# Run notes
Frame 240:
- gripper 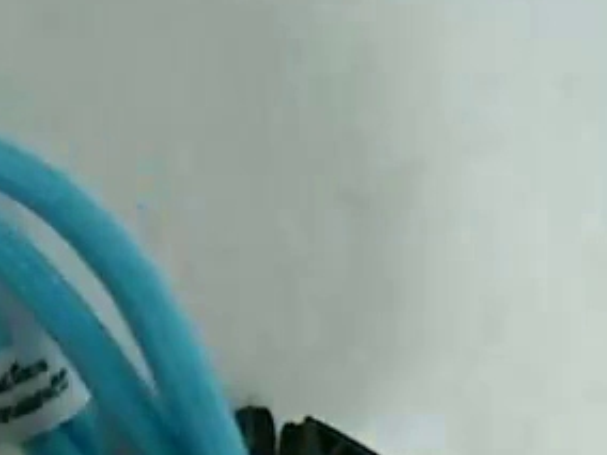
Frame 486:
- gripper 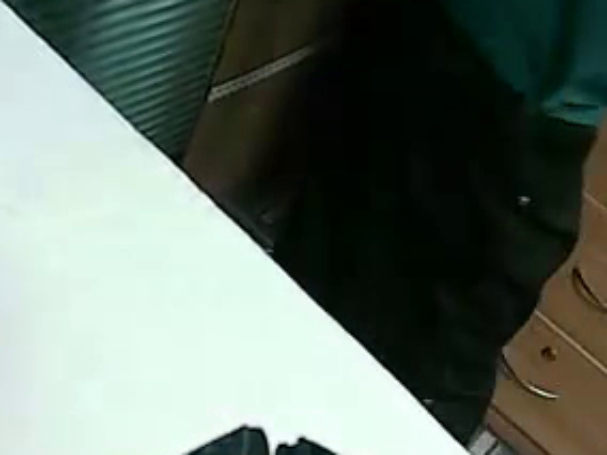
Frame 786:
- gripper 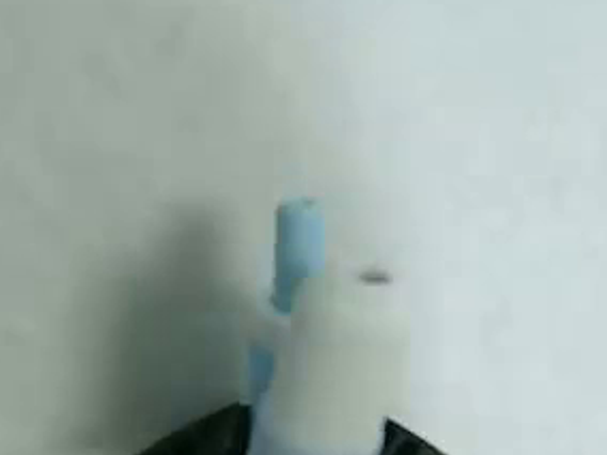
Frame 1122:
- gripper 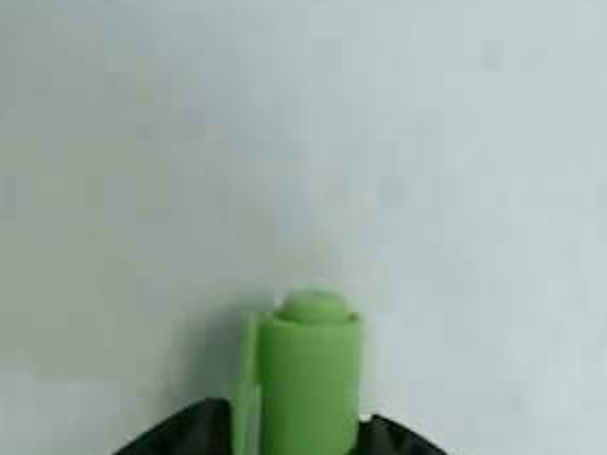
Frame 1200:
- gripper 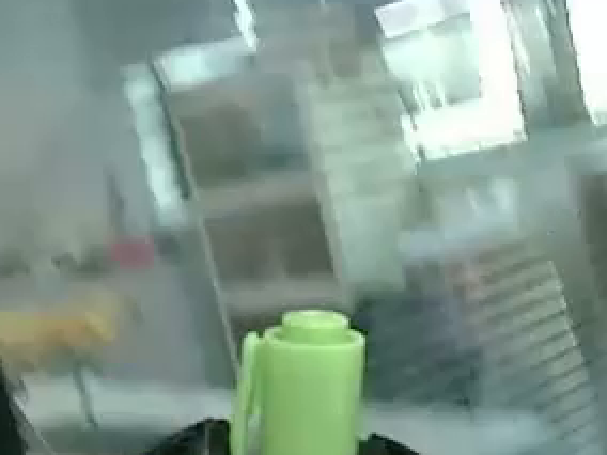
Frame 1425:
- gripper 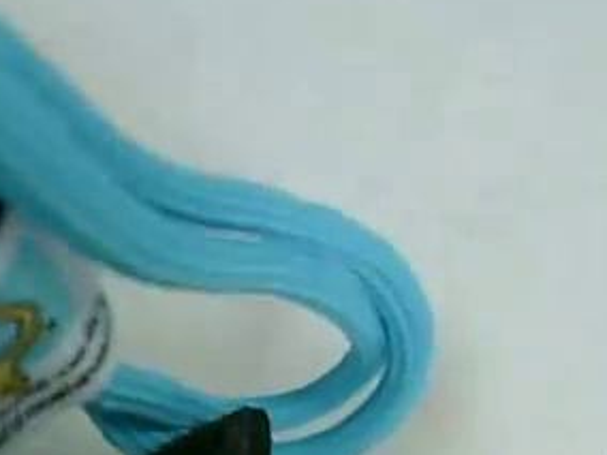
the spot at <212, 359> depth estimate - 18.1 centimetres
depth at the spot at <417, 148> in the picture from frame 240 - 15.7 centimetres
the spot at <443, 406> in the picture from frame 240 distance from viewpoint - 16.1 centimetres
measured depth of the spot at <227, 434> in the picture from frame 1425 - 12.9 centimetres
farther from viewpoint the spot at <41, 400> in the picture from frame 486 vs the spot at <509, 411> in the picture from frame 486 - the spot at <509, 411> in the picture from frame 486
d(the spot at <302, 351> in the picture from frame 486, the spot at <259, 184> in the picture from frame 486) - 104.6 centimetres
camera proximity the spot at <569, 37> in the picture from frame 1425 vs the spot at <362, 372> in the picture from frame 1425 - the spot at <362, 372> in the picture from frame 1425
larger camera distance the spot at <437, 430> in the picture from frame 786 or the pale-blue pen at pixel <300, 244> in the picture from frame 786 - the spot at <437, 430> in the picture from frame 786
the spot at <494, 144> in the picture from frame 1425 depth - 20.9 centimetres
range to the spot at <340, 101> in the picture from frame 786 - 14.2 centimetres
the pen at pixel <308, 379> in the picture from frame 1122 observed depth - 12.9 centimetres
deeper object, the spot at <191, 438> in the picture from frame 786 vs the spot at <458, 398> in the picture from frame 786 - the spot at <458, 398> in the picture from frame 786
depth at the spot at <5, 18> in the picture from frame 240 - 14.6 centimetres
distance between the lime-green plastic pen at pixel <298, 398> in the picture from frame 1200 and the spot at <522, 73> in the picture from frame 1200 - 82.2 centimetres
